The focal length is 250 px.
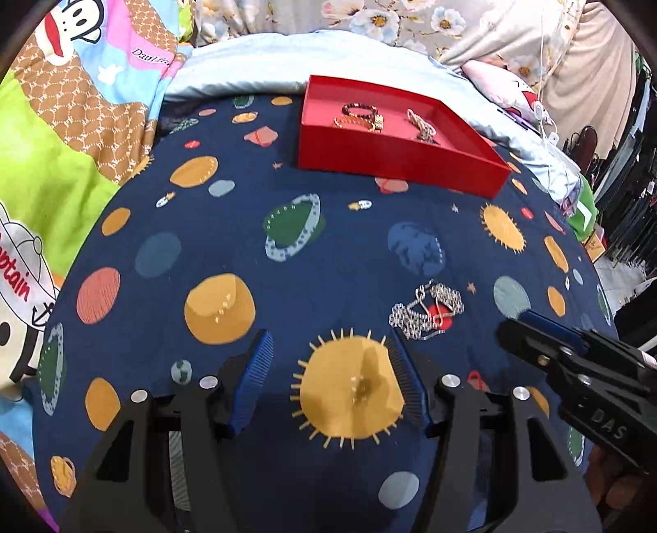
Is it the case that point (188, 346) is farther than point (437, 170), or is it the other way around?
point (437, 170)

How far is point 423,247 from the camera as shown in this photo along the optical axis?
19.9cm

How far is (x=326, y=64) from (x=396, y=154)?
0.43 m

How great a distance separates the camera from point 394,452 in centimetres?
10.9

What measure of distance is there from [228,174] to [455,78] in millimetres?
1149

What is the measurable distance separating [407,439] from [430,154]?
240 millimetres

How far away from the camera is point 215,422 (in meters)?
0.06

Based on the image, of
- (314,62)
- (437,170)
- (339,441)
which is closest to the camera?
(339,441)

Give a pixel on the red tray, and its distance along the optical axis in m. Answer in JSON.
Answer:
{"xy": [394, 160], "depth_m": 0.227}

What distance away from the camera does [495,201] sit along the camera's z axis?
0.869 feet

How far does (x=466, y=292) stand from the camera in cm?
17.9

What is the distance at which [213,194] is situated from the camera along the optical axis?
0.20 m

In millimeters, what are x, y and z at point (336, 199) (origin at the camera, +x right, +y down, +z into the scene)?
(7, -59, 216)

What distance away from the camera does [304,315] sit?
0.15 m

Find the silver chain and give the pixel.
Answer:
(427, 310)

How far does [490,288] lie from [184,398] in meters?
0.22

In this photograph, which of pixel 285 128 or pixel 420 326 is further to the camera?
pixel 285 128

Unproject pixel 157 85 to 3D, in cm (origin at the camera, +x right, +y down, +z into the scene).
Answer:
(-31.7, -33.7, 29.3)

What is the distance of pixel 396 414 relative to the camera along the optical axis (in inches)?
4.84
